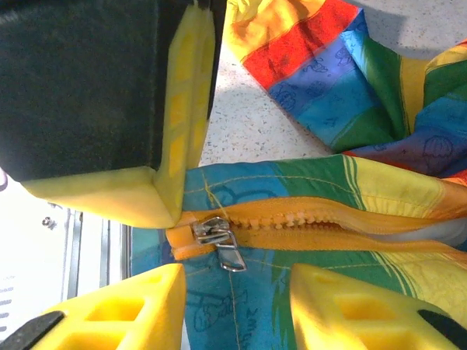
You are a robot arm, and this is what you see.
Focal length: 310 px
the metal slider at pixel (213,231) forward offset from the jaw tips along the gripper's axis:
1.0 cm.
gripper lateral delta to the metal slider at pixel (213,231):
Left by 0.8 cm.
